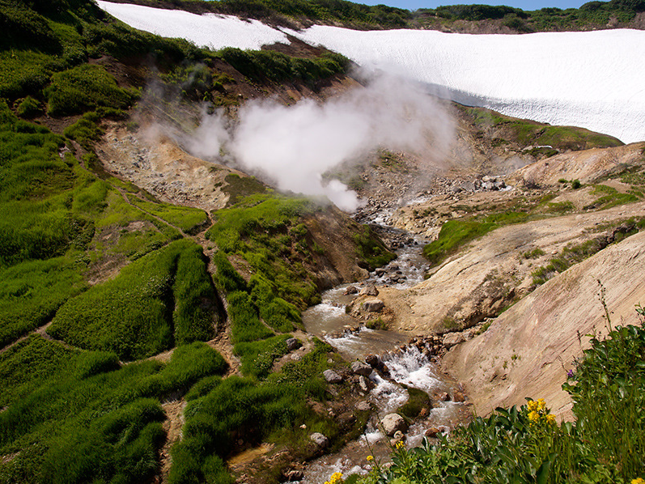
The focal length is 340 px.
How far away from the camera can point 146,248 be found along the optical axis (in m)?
16.5

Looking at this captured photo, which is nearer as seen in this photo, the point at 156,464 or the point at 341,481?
the point at 341,481

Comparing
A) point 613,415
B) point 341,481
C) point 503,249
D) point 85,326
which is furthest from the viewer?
point 503,249

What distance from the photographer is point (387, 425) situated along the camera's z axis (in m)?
9.96

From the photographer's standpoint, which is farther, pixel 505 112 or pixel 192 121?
pixel 505 112

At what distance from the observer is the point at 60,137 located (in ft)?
80.7

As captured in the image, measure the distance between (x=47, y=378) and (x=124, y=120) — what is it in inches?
1063

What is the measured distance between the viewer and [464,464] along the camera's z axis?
3.28 meters

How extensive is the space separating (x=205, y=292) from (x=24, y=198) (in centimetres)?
1160

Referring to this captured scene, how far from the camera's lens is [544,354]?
982 centimetres

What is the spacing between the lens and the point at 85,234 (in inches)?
668

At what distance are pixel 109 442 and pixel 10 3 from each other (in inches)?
1741

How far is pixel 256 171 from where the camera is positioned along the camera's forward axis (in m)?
34.4

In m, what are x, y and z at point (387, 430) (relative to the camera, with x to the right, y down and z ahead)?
(1.90, 5.49, 9.94)

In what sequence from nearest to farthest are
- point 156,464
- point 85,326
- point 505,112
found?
point 156,464 → point 85,326 → point 505,112

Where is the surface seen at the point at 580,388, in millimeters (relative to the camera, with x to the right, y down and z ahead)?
(2996, 1693, 3866)

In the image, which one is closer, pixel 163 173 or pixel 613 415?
pixel 613 415

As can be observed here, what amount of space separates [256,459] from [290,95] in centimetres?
5826

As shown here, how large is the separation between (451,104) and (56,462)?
84810 mm

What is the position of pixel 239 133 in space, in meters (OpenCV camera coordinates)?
(-9.52, -12.54, 40.20)

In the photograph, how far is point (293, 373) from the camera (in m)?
11.6

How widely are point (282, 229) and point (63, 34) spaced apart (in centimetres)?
3266

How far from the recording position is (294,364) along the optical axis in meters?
11.9
